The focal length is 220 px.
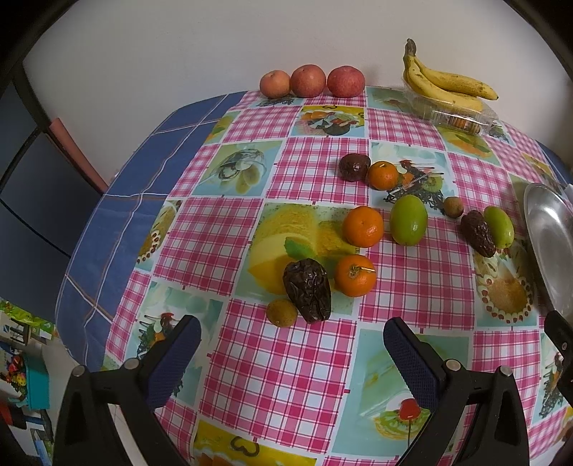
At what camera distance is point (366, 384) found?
0.485 ft

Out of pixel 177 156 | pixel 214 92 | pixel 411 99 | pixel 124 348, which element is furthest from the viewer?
pixel 214 92

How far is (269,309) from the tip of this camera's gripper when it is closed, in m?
0.049

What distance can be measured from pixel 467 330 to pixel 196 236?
312 millimetres

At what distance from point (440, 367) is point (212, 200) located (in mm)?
290

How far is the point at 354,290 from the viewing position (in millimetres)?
167

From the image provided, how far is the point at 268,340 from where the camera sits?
182mm

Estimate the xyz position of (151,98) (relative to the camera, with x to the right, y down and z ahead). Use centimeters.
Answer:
(-46.0, -51.2, 48.6)

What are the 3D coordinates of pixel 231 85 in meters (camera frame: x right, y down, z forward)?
(-0.157, -0.446, 0.450)

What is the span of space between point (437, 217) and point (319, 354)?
0.628ft

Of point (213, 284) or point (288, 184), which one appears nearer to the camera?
point (213, 284)

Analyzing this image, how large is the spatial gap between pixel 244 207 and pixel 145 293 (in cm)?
16.6

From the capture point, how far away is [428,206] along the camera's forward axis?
0.213 metres

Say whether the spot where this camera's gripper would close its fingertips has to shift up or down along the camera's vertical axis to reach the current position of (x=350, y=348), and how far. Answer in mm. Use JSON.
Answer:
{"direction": "down", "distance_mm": 46}

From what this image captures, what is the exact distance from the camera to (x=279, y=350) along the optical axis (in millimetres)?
176

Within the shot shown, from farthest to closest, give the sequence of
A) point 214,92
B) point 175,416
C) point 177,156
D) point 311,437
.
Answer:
1. point 214,92
2. point 177,156
3. point 175,416
4. point 311,437

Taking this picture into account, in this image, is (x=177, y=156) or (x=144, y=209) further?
(x=177, y=156)

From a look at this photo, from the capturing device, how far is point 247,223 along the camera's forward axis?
24.5 centimetres

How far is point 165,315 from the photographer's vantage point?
0.210m

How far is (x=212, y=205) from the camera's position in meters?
0.270

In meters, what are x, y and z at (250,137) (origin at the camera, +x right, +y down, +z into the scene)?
(-0.066, -0.190, 0.325)

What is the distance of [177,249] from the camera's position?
248 mm

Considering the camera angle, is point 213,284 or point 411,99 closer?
point 213,284

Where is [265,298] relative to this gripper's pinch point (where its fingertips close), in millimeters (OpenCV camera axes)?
(-23, 8, 71)

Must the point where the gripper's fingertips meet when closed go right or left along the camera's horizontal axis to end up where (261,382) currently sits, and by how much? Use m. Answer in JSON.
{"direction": "left", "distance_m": 0.024}

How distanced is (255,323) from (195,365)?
76mm

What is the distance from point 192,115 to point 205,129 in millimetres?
138
